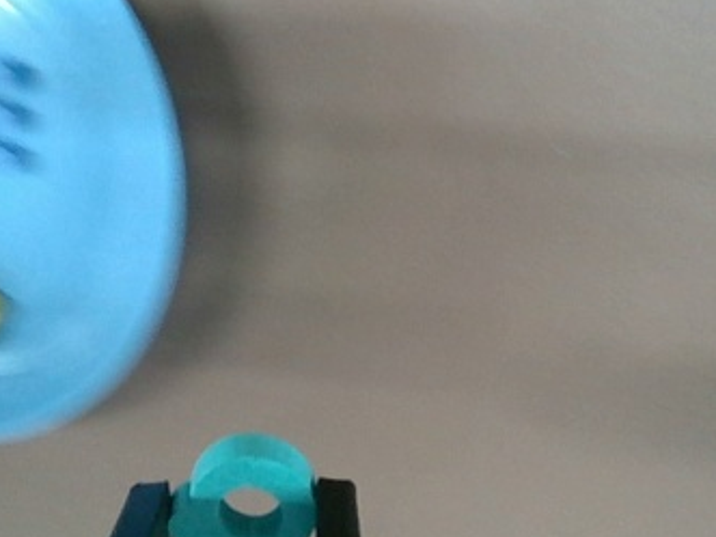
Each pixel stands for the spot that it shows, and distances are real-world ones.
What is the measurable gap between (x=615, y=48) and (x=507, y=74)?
0.095 ft

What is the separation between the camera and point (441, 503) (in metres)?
0.285

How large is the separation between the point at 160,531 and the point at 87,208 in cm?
14.3

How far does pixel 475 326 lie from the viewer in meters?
0.261

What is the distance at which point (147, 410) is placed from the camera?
0.962ft

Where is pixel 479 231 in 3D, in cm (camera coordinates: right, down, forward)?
(3.6, -1.1, 25.1)

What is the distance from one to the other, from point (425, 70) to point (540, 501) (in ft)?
0.468

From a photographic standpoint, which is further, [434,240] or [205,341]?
[205,341]

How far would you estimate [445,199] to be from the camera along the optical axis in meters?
0.249

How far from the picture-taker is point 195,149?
256 mm

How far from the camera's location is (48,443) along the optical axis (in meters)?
0.306

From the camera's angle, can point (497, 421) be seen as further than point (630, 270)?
Yes

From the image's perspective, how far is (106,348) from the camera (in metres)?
0.266

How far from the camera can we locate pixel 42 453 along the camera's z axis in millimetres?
308

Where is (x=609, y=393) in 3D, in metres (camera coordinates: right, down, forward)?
(0.075, 0.037, 0.261)

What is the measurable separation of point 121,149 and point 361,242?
0.260ft

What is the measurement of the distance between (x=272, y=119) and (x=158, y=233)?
49 millimetres

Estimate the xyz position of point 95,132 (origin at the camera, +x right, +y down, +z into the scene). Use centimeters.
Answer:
(-8.2, -4.2, 25.3)

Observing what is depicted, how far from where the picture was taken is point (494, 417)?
0.888ft

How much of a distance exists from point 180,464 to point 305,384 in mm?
59
